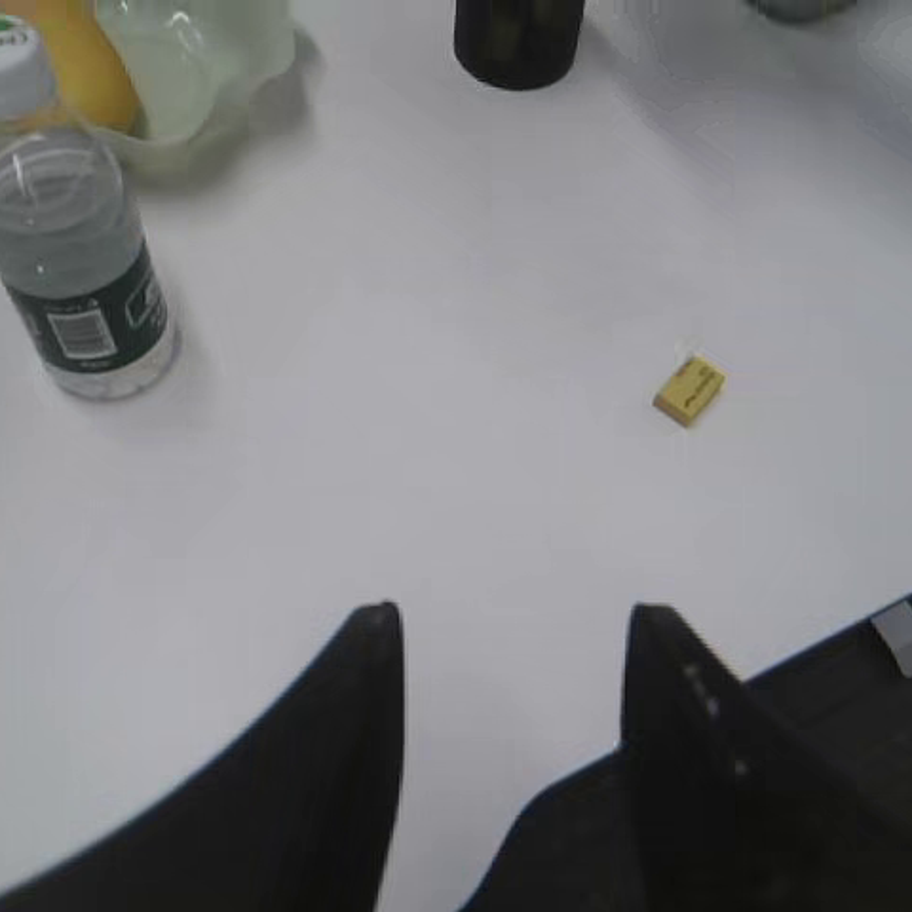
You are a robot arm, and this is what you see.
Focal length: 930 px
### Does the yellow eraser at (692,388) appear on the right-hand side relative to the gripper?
Yes

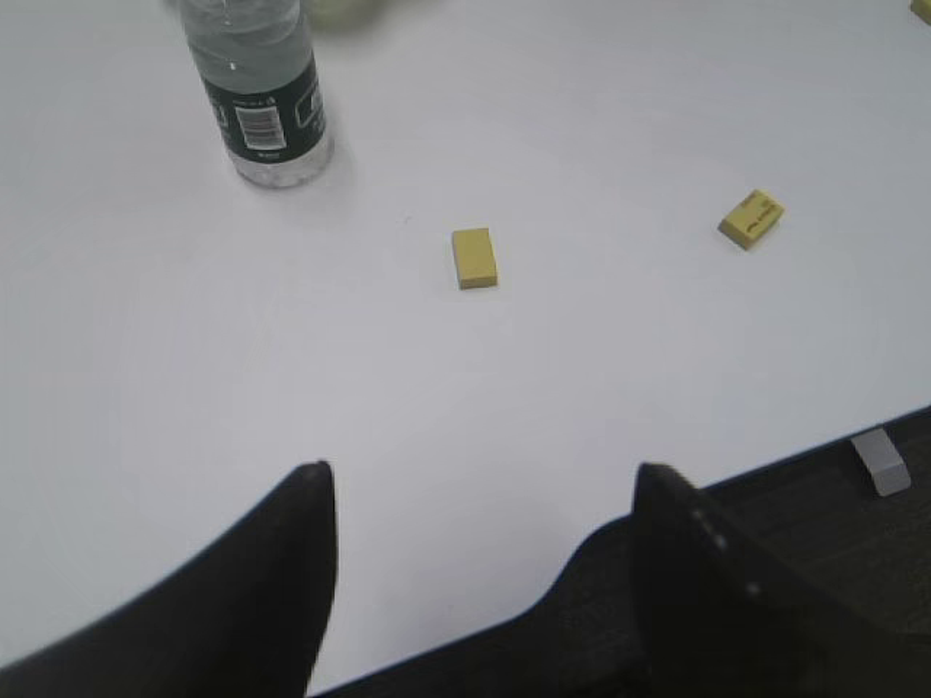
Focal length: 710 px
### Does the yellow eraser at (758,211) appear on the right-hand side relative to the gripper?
Yes

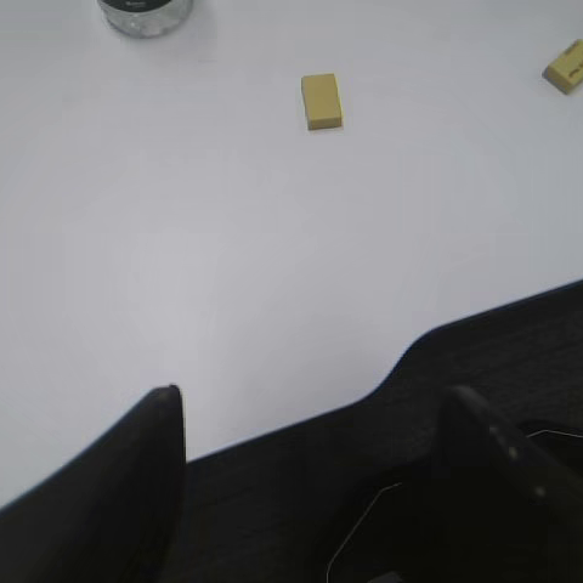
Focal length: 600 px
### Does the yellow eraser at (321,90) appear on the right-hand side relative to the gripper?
Yes

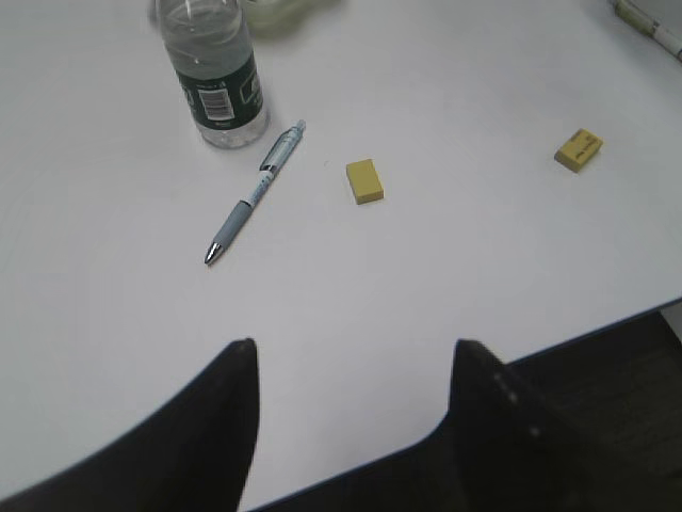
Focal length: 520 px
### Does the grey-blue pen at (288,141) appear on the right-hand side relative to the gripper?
No

